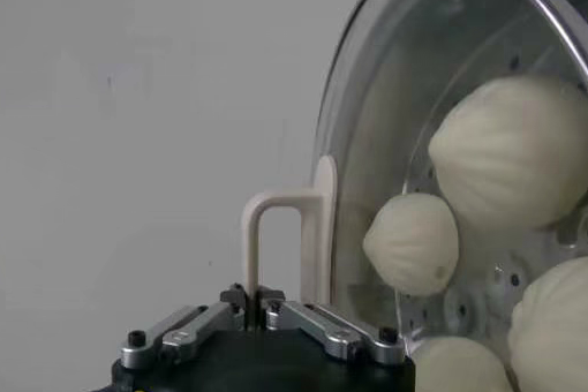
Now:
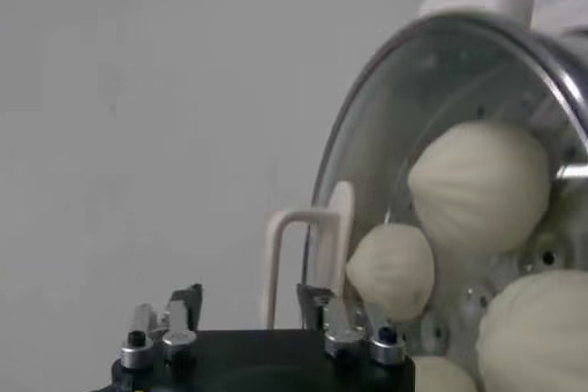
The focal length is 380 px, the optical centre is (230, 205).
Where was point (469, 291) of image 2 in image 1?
[498, 268]
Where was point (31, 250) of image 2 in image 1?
[42, 230]
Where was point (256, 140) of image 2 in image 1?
[265, 106]
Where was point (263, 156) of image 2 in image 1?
[273, 122]
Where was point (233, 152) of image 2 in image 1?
[241, 120]
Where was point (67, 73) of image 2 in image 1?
[63, 44]
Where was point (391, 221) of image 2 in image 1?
[410, 192]
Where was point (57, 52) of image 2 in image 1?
[50, 22]
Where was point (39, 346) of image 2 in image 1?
[58, 323]
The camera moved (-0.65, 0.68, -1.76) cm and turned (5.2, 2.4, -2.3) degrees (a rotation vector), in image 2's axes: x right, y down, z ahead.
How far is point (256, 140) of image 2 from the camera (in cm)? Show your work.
Same point in image 1: (265, 106)
Lens distortion: small
Corrected for the turn = (265, 106) rotated by (-5.2, -2.4, 2.3) degrees = (252, 143)
Disparity in x = 252 - 256 = -4 px, too small to triangulate
Estimated depth ≈ 50.9 cm
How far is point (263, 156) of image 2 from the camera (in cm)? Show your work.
Same point in image 1: (273, 122)
Lens distortion: small
Corrected for the turn = (273, 122) rotated by (-5.2, -2.4, 2.3) degrees = (259, 159)
Disparity in x = 259 - 263 = -4 px, too small to triangulate
Estimated depth ≈ 51.0 cm
